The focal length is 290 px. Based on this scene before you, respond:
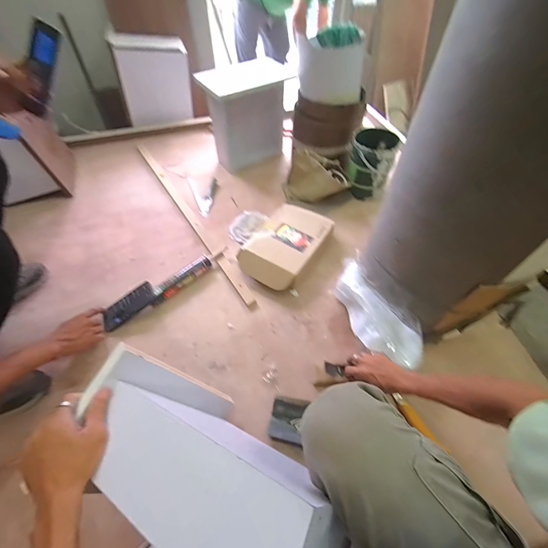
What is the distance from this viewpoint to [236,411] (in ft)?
2.312

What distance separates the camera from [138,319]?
0.865 metres

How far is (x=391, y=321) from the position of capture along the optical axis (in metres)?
0.770

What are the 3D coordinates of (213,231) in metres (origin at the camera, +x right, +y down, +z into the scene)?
(-0.226, -0.158, 1.082)

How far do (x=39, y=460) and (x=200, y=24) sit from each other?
1.907 meters

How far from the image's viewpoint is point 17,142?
0.993m

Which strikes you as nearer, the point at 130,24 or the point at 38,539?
the point at 38,539

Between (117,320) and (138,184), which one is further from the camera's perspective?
(138,184)

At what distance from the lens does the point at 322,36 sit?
1077 millimetres

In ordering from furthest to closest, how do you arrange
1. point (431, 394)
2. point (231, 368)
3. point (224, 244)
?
point (224, 244) > point (231, 368) > point (431, 394)

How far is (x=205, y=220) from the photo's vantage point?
3.690ft

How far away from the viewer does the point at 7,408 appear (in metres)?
0.727

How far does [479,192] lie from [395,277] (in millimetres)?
283

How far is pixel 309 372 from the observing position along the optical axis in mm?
771

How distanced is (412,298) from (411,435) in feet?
1.556

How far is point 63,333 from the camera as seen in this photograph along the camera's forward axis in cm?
73.5

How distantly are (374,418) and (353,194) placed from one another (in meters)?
1.024

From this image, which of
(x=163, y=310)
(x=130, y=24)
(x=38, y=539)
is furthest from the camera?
(x=130, y=24)

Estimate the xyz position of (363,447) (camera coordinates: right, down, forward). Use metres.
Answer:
(0.090, 0.174, 0.291)

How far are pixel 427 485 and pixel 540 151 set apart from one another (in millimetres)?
454

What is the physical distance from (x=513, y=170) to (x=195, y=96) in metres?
1.464

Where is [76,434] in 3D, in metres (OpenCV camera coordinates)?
(-0.253, 0.206, 0.371)
